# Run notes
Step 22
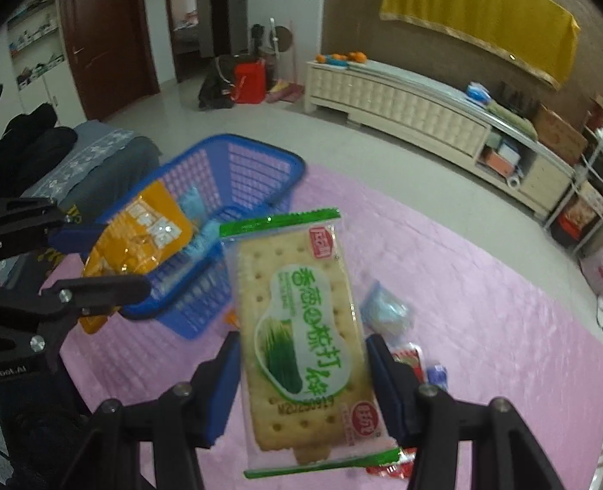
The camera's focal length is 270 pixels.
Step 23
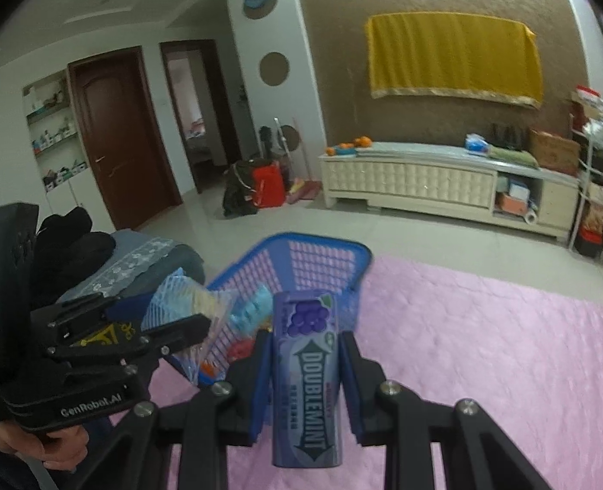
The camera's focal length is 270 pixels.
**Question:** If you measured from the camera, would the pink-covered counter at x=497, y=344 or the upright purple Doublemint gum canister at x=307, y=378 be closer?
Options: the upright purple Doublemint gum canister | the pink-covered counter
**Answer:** the upright purple Doublemint gum canister

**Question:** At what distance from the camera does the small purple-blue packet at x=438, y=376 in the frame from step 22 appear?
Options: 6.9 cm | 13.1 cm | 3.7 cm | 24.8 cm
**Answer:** 24.8 cm

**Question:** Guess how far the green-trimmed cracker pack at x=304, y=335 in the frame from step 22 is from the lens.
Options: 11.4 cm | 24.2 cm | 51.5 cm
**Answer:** 11.4 cm

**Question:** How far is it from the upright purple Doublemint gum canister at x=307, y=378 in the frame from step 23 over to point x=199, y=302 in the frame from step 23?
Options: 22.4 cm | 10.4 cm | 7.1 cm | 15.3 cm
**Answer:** 10.4 cm

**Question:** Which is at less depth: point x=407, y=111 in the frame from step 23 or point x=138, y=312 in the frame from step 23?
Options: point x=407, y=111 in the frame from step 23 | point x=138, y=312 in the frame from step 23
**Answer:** point x=138, y=312 in the frame from step 23

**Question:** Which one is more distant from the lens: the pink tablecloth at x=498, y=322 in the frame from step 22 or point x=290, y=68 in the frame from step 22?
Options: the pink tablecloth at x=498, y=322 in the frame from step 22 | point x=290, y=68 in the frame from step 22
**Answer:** point x=290, y=68 in the frame from step 22

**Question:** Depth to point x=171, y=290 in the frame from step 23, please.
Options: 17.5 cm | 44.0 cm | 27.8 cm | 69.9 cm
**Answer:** 17.5 cm

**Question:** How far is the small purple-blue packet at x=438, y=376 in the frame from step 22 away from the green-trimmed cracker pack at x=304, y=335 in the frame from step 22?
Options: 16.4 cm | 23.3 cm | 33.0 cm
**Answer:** 23.3 cm

